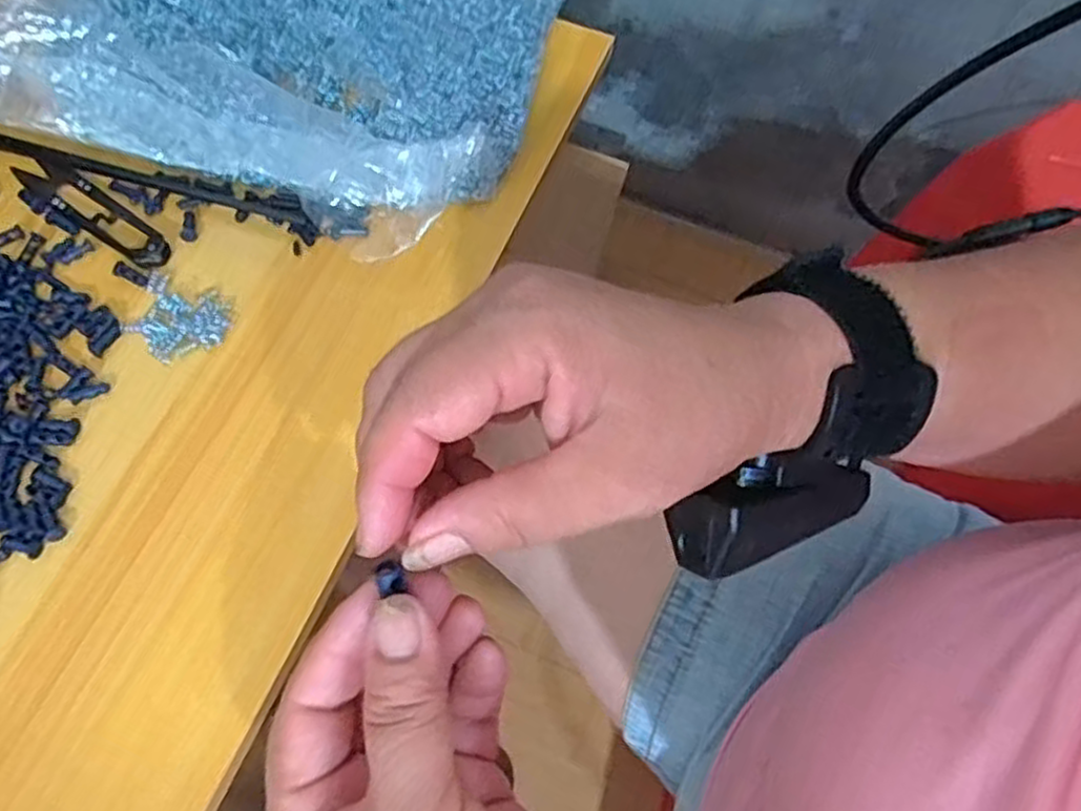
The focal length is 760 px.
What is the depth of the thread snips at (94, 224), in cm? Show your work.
Opposite edges: (27, 158), (171, 254)
Actual size ≈ 8.2 cm
Size in pixels = √((171 − 27)² + (254 − 158)²) = 173 px
Distance from the camera = focal length × actual size / size in pixels = 760 × 8.2 / 173 = 36.0 cm
